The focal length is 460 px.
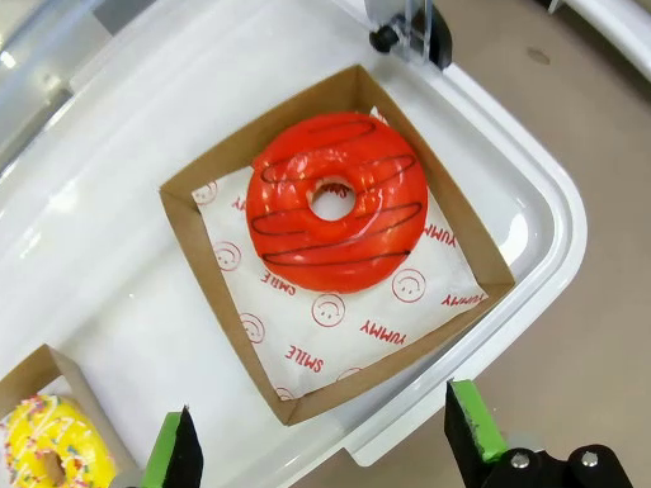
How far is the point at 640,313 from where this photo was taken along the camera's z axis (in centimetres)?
22.7

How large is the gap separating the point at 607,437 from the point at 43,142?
41.8 centimetres

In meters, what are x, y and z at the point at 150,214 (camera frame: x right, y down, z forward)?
(-0.105, -0.018, 0.263)

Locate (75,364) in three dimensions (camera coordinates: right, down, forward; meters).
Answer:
(-0.156, 0.075, 0.250)

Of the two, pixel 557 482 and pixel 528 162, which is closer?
pixel 557 482

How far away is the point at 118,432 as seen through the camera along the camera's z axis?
242mm

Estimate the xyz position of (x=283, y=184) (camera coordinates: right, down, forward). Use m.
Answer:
(-0.020, -0.029, 0.220)

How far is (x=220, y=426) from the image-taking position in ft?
0.776

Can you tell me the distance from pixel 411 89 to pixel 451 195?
0.222ft

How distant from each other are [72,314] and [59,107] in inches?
5.80

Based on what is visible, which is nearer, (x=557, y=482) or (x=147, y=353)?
(x=557, y=482)

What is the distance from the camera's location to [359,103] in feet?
0.805

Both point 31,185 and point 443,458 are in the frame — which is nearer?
point 443,458

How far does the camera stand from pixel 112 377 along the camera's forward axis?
24.9cm

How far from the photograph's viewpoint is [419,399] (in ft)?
0.690

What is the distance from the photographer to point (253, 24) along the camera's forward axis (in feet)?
0.914

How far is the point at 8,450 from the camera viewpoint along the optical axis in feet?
0.720

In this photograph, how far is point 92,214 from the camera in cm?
26.8

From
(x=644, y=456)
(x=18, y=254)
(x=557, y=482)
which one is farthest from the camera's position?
(x=18, y=254)

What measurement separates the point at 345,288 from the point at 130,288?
13.2cm

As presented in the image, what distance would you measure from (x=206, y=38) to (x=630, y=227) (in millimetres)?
297

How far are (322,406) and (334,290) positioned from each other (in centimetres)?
5.8

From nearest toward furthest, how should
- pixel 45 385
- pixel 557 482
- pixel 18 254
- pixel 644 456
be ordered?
pixel 557 482 < pixel 644 456 < pixel 45 385 < pixel 18 254
